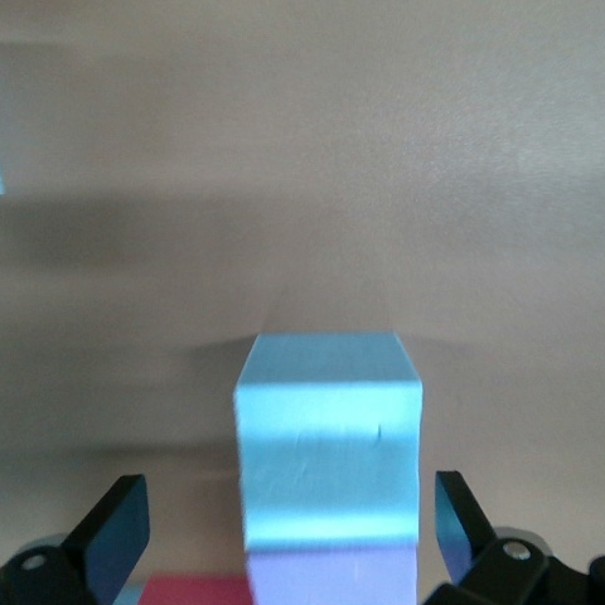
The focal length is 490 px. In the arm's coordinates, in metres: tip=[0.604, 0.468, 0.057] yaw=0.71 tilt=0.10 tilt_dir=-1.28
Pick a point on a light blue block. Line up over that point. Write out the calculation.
Light blue block: pixel (328, 403)
Going straight down, the gripper lands at: (292, 481)
Gap right in the picture ~ 0.013 m
Gap up in the picture ~ 0.030 m
Picture right, in the arm's axes = (cos(yaw), sin(yaw)) = (cos(0.71), sin(0.71)) = (0.758, 0.652)
Picture up, in the arm's axes = (-sin(yaw), cos(yaw)) = (-0.652, 0.758)
Move = gap right * picture right + gap up * picture up = 0.013 * (0.758, 0.652) + 0.030 * (-0.652, 0.758) = (-0.010, 0.031) m
New position = tip + move = (0.604, 0.468) + (-0.010, 0.031) = (0.594, 0.499) m
Distance to move = sqrt((-0.010)**2 + 0.031**2) = 0.033 m
Lined up already (within 0.02 m)? 0.033 >= 0.02, so no
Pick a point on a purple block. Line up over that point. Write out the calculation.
Purple block: pixel (342, 576)
Going straight down, the gripper lands at: (292, 481)
Gap right in the picture ~ 0.016 m
Gap up in the picture ~ -0.034 m
Picture right, in the arm's axes = (cos(yaw), sin(yaw)) = (cos(0.71), sin(0.71)) = (0.758, 0.652)
Picture up, in the arm's axes = (-sin(yaw), cos(yaw)) = (-0.652, 0.758)
Move = gap right * picture right + gap up * picture up = 0.016 * (0.758, 0.652) + (-0.034) * (-0.652, 0.758) = (0.034, -0.015) m
New position = tip + move = (0.604, 0.468) + (0.034, -0.015) = (0.638, 0.453) m
Distance to move = sqrt(0.034**2 + (-0.015)**2) = 0.037 m
Lined up already (within 0.02 m)? 0.037 >= 0.02, so no
